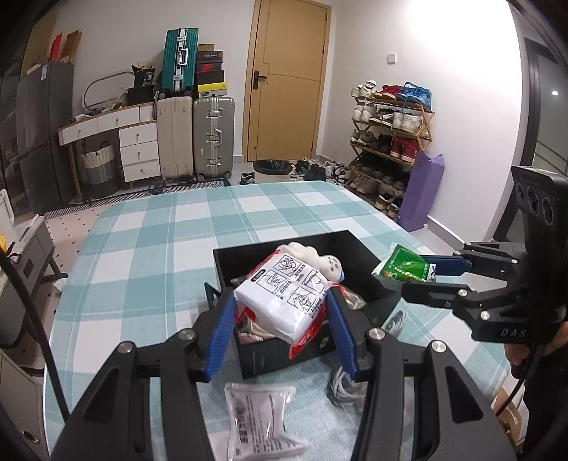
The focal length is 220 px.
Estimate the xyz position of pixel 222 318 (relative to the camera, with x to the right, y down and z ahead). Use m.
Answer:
(-0.027, 0.037, 0.091)

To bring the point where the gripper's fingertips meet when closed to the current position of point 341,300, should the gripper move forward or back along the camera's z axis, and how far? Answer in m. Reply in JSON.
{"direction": "back", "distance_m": 0.024}

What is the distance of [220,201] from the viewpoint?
489mm

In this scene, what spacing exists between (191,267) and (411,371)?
29.8cm

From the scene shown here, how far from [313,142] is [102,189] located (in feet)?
7.762

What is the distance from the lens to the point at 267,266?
0.434 feet

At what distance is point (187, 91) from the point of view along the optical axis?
4.439 ft

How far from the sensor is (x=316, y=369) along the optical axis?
191mm

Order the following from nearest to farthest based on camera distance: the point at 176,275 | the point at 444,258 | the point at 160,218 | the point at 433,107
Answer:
the point at 444,258, the point at 176,275, the point at 160,218, the point at 433,107

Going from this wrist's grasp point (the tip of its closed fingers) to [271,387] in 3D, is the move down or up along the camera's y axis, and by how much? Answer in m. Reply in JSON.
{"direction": "down", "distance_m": 0.097}

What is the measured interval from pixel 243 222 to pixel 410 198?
4.189 ft

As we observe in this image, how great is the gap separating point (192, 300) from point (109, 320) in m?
0.121

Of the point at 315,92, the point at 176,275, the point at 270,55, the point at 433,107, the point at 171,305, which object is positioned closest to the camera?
the point at 171,305

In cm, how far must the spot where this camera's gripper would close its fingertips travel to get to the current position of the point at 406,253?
11.0

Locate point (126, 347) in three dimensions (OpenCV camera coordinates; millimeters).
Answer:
(-61, 44, 61)

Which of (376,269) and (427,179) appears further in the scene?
(427,179)

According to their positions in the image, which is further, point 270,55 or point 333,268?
point 270,55

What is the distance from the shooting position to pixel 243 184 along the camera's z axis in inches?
67.65

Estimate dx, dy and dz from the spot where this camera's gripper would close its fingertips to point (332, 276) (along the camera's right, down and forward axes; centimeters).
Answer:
(5.9, 1.3, 11.8)

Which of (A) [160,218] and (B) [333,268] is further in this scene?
(A) [160,218]

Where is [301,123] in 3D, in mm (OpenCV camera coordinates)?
(223, -1314, 2301)

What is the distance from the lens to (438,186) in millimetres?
1240

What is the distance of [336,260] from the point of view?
0.265m

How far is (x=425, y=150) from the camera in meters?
1.282

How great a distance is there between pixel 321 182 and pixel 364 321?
2.005 feet

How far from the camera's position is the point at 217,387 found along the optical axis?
163 millimetres

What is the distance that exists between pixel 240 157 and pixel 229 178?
547 millimetres
